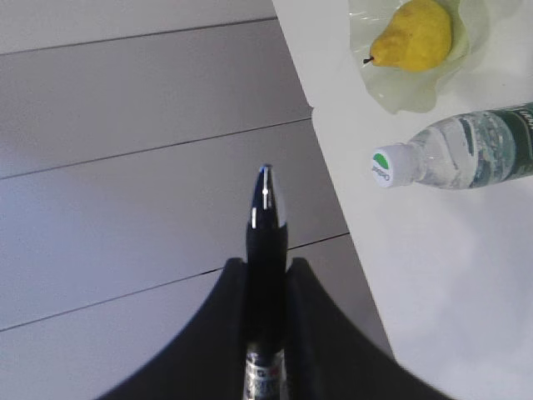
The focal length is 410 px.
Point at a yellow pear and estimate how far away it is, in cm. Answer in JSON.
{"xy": [412, 35], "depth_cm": 43.3}
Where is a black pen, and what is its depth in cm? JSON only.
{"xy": [266, 209], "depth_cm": 10.7}
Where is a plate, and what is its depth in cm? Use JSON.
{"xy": [401, 87], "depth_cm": 49.7}
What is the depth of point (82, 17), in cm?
134.9
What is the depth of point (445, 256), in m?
0.560
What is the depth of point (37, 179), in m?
1.231
